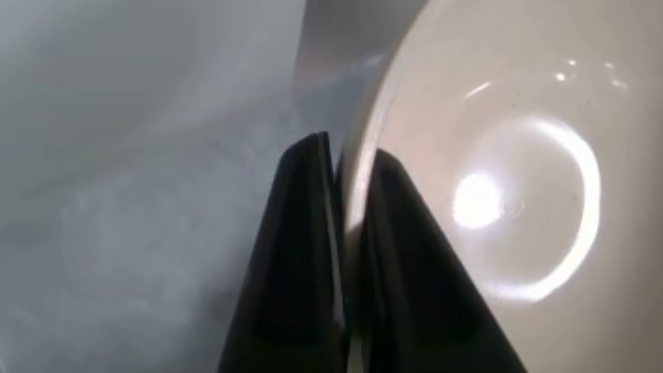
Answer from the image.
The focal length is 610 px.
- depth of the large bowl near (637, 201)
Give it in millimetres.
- About 172 mm.
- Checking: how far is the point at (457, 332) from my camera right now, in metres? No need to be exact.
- Around 0.08 m.
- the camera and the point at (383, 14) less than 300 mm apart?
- no
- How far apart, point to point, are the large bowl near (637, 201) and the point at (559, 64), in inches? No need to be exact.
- Looks like 2 in.
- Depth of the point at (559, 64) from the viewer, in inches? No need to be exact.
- I'd say 6 in.
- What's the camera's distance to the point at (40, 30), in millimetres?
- It's about 286 mm away.
